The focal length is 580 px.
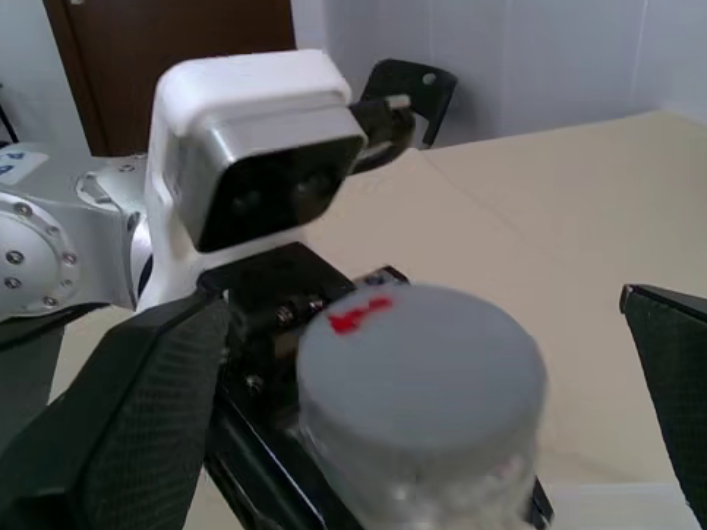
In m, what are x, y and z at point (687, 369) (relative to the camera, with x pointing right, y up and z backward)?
(0.048, -0.015, -0.080)

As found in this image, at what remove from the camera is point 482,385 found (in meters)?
0.090

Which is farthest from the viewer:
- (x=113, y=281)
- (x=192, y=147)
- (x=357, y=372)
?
(x=113, y=281)

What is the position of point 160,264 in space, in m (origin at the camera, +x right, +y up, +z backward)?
(-0.056, 0.000, -0.171)

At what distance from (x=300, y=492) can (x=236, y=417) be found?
24 mm

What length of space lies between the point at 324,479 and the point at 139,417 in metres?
0.047

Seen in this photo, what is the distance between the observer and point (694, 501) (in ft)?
0.257

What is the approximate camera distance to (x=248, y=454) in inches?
4.52

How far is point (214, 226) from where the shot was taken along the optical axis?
5.36 inches

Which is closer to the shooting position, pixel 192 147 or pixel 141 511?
pixel 141 511

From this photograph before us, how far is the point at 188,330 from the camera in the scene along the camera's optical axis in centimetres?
8.4

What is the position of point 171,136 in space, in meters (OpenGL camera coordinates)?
(-0.039, 0.028, -0.128)

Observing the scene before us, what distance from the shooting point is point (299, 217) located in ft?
0.510

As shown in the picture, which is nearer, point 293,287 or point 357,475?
point 357,475

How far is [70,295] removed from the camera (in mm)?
225

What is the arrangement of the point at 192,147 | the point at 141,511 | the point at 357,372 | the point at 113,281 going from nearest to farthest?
the point at 141,511
the point at 357,372
the point at 192,147
the point at 113,281

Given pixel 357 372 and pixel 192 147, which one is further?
pixel 192 147

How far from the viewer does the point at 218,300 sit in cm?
9.5

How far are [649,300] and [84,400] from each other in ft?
0.270

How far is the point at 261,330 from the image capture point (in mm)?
144

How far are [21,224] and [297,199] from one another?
12.2cm

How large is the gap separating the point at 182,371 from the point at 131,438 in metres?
0.016
